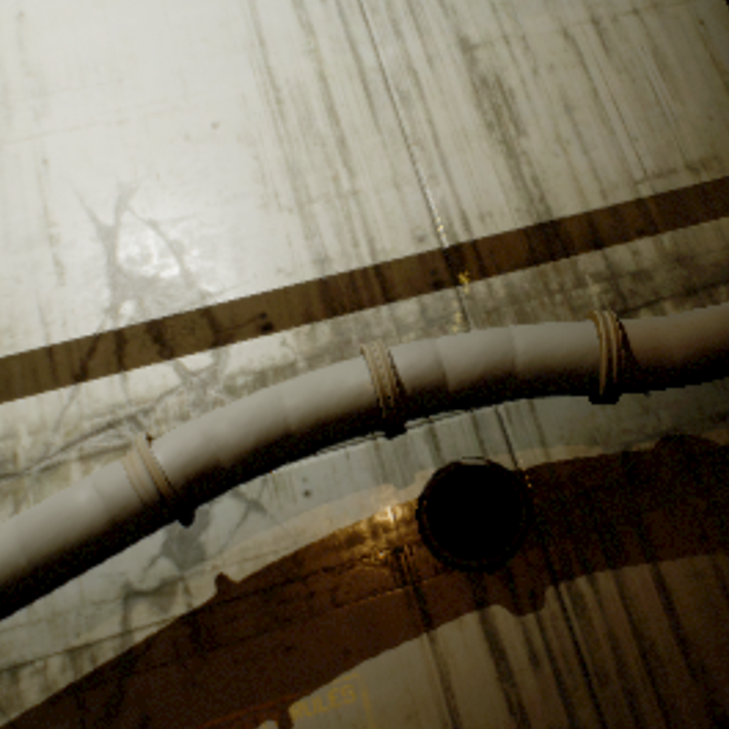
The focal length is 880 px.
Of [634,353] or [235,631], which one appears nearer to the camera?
[634,353]

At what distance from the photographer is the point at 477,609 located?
20.6 ft

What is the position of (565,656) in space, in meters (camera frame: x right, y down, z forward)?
(1.44, 2.05, 6.15)

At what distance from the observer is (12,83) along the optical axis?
311 inches

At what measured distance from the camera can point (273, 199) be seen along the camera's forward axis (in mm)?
7434

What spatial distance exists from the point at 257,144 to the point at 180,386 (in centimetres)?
221

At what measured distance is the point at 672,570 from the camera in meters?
6.30

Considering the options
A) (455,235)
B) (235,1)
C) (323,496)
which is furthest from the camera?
(235,1)

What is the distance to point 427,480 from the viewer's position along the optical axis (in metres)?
6.58

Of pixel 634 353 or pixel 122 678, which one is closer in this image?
pixel 634 353

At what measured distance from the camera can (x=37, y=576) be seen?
17.6ft

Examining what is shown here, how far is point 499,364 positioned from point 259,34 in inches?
166

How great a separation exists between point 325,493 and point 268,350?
1220 millimetres

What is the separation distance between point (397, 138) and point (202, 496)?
3654 millimetres

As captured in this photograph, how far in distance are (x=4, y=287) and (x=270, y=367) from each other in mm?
2185

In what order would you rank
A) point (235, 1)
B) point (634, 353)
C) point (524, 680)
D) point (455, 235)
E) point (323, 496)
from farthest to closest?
1. point (235, 1)
2. point (455, 235)
3. point (323, 496)
4. point (524, 680)
5. point (634, 353)

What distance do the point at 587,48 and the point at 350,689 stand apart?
5.82 meters

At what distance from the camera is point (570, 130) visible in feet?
24.8

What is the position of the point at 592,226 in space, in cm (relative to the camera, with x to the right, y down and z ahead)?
(196, -117, 725)

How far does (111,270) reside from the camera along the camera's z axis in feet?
23.9

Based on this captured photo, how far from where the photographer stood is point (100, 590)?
646 cm

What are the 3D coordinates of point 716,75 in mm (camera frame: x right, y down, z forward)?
(3272, -2677, 7707)
